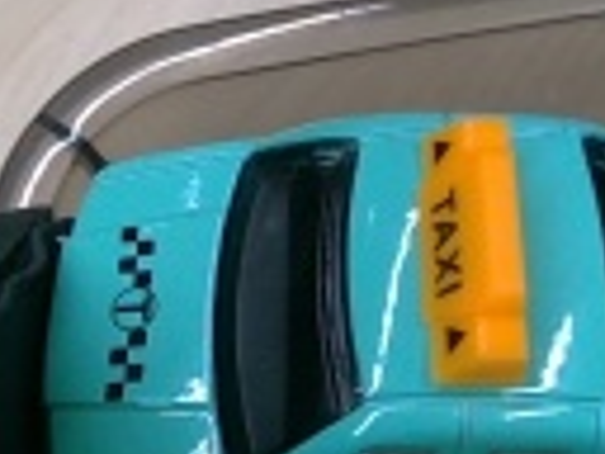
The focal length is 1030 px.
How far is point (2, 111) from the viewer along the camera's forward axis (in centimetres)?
31.0

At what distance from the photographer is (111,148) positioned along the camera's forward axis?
16.7cm

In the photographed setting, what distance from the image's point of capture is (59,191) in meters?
0.163

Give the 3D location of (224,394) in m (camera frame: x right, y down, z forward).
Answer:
(-0.006, 0.012, 0.073)

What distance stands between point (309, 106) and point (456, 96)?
0.086 feet

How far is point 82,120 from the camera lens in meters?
0.163

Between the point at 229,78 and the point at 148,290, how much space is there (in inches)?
3.70

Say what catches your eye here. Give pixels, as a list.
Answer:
- teal toy taxi (404, 338)

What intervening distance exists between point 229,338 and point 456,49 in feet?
0.342

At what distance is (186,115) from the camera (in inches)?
6.70

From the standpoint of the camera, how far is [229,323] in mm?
75

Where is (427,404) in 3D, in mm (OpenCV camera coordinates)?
(8, 12, 68)

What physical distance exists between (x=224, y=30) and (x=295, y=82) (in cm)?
1.4

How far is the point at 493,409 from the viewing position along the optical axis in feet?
0.223

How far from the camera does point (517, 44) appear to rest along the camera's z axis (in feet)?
0.554
